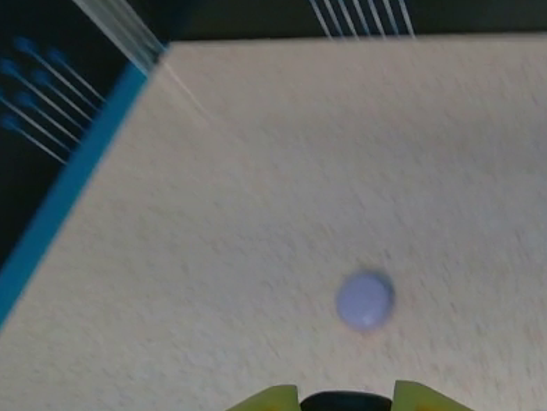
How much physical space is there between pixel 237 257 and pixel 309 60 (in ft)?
0.877

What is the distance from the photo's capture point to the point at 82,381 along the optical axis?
1.884ft

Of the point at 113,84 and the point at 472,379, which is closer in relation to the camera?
the point at 472,379

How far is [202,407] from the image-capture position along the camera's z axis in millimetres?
495

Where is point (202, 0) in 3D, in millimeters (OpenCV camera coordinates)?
(-90, -265, 724)

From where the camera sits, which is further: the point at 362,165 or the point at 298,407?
the point at 362,165

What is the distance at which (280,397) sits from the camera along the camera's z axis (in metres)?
0.085

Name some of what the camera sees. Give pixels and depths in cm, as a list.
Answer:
- lavender round case [365, 301]: 45.2 cm

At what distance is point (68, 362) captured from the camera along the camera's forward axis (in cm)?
59.5

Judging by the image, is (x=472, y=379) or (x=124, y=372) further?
(x=124, y=372)

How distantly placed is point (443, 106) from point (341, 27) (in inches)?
7.22

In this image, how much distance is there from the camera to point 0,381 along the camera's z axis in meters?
0.628

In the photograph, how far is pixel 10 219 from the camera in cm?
74.7

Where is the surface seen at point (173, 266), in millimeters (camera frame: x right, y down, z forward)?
(-105, 66, 598)

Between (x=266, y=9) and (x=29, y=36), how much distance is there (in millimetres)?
307

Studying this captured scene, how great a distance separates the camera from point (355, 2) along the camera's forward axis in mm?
611

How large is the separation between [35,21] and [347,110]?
1.416 feet

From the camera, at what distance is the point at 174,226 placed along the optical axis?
628 millimetres
